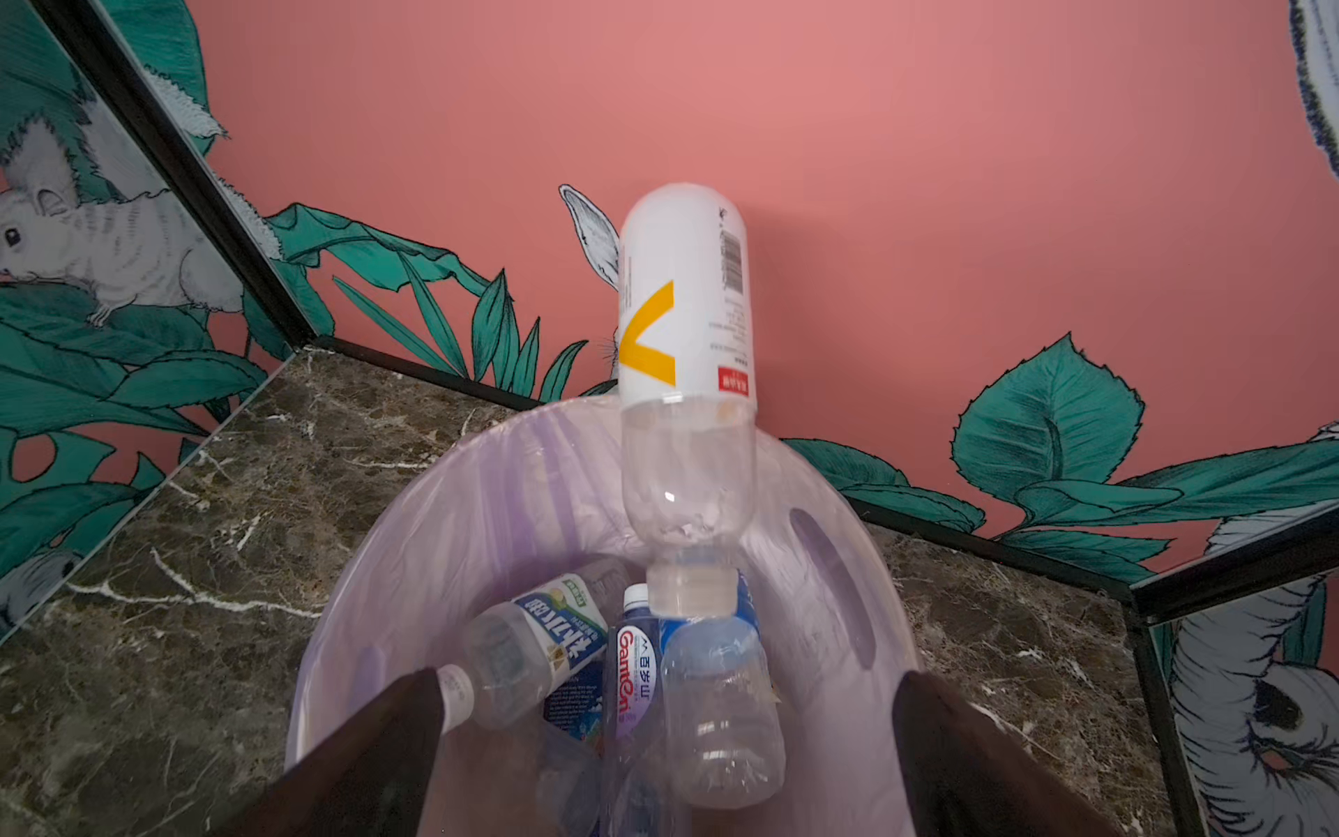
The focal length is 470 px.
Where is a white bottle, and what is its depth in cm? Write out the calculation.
Position in the image: (532, 640)
Edges: (504, 602), (558, 685)
Span in pixels = √((558 - 504)² + (685 - 602)²) = 99 px
Physical span ≈ 6.1 cm
Depth = focal length × physical span / span in pixels = 470 × 6.1 / 99 = 29.0 cm
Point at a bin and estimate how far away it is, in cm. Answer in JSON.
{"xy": [504, 515], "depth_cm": 29.7}
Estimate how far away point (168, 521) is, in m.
0.53
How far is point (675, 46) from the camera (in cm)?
33.0
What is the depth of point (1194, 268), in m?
0.33
